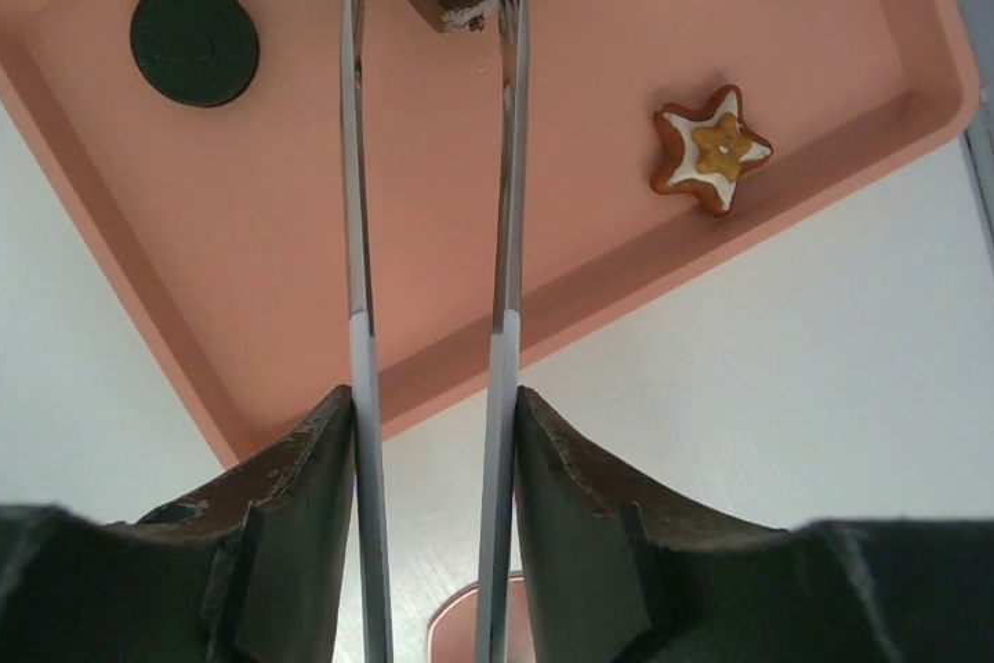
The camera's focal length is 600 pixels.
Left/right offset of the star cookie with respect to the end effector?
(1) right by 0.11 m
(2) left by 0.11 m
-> 1
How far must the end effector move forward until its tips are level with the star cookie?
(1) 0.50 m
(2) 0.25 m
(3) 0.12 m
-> 3
